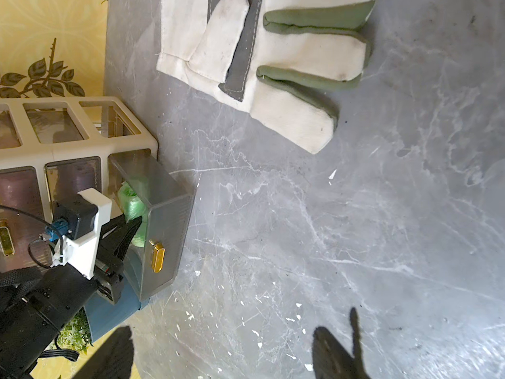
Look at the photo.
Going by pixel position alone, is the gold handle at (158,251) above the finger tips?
Yes

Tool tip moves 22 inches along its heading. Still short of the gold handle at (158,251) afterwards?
No

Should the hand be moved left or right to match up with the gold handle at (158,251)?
Left

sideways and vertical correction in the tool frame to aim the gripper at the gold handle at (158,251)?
Left: 3.1 inches and down: 5.7 inches

